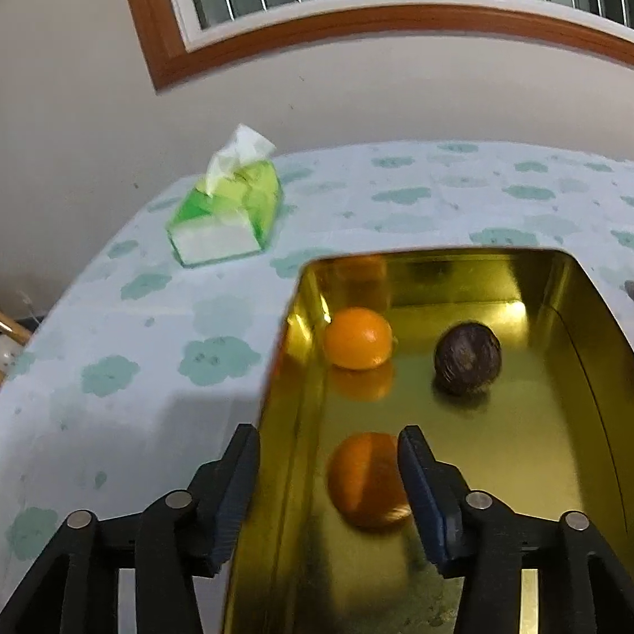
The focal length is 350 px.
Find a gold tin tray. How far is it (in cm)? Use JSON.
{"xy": [339, 608], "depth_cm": 11.9}
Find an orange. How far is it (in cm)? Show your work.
Pixel: (358, 335)
Endpoints: (324, 338), (392, 338)
Span in the image = 392 - 324 = 68 px
True span ≈ 3.9 cm
Distance = focal length × true span / span in the image = 350 × 3.9 / 68 = 20.1 cm
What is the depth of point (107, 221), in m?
0.941
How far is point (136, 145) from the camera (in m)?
0.749
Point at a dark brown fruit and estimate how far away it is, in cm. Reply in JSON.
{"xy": [467, 353], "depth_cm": 17.3}
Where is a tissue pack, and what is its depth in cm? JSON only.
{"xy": [226, 220], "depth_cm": 30.4}
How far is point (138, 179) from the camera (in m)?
0.828
